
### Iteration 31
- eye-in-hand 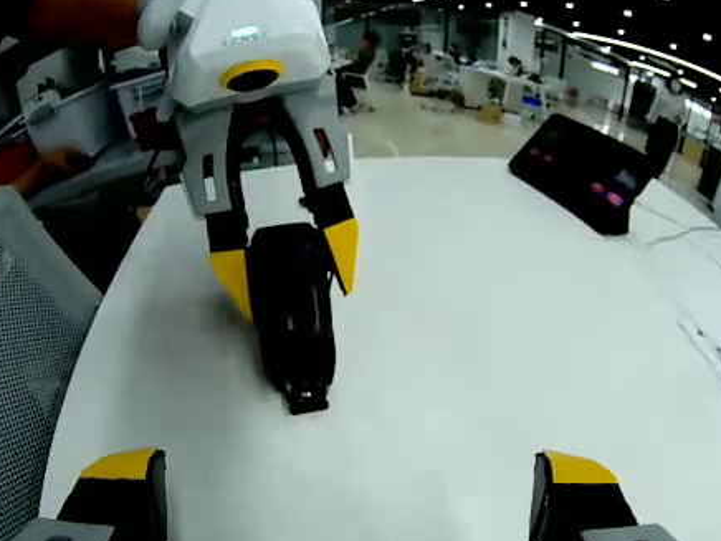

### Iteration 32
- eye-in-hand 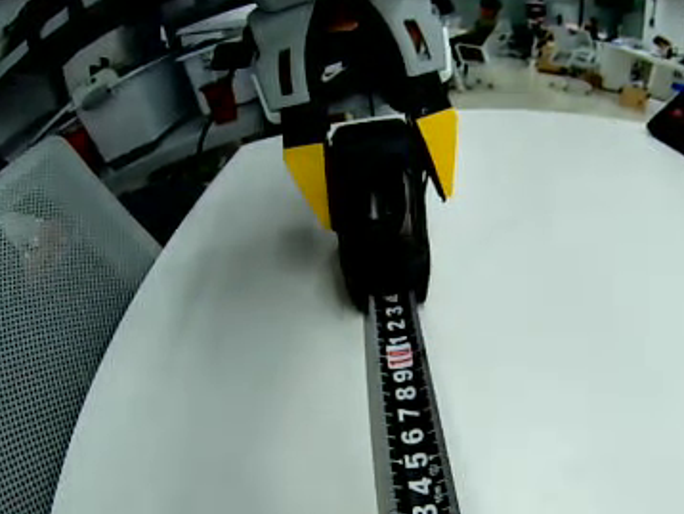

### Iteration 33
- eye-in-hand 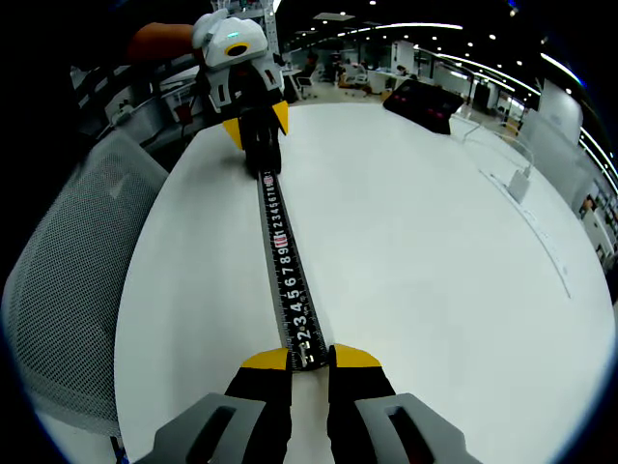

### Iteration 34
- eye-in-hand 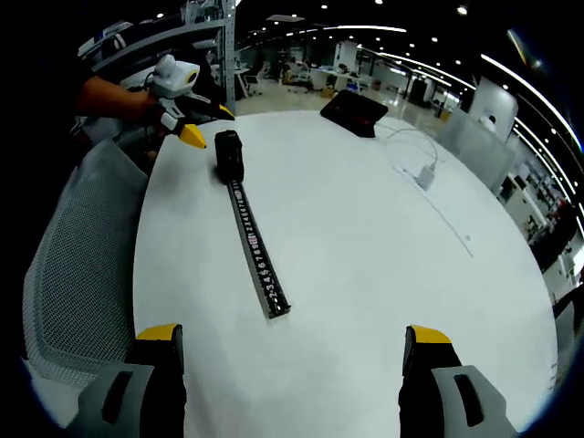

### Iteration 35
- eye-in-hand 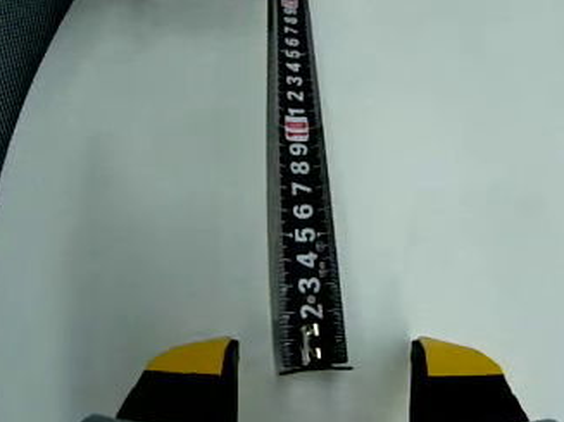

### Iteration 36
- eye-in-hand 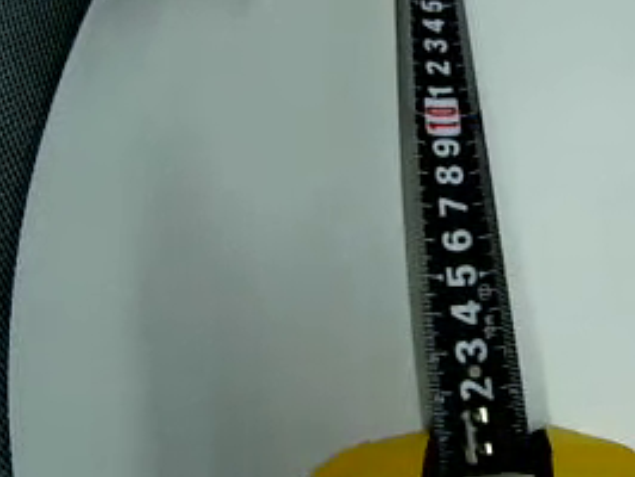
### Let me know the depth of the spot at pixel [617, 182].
About 13 cm.

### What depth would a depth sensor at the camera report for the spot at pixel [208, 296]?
Looks like 17 cm.

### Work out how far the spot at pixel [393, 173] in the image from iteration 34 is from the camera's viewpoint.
I'd say 39 cm.

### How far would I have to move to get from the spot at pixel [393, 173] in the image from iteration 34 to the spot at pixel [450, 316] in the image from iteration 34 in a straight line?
Roughly 33 cm in a straight line.

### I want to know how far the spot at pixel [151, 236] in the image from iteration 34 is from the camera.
Approximately 25 cm.

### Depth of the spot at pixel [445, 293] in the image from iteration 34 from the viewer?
I'd say 22 cm.

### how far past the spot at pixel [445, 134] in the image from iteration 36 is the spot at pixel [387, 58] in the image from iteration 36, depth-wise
That's about 4 cm.

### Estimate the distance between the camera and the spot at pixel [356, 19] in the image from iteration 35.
20 cm, roughly.

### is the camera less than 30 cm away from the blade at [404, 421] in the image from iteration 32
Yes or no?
Yes.

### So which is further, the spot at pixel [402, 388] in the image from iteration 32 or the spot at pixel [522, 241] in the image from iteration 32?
The spot at pixel [522, 241] in the image from iteration 32, I'd say.

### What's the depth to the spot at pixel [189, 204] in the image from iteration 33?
It's roughly 24 cm from the lens.

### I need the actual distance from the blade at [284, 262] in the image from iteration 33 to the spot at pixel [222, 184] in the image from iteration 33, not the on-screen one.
Close to 18 cm.

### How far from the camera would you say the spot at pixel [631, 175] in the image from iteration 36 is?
Its depth is about 13 cm.

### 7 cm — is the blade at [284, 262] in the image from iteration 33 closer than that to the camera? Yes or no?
No.

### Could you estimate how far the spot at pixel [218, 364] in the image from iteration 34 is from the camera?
The camera is 16 cm from the spot at pixel [218, 364] in the image from iteration 34.

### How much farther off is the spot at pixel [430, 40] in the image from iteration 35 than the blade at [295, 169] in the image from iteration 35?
3 cm, approximately.

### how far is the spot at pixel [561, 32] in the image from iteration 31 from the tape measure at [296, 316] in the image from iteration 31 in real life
It comes to 625 cm.

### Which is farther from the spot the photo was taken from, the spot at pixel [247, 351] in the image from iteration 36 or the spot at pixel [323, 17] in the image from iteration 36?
Farther: the spot at pixel [323, 17] in the image from iteration 36

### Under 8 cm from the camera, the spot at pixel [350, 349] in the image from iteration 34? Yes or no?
No.

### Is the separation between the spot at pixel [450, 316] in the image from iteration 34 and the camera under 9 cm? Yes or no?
No.

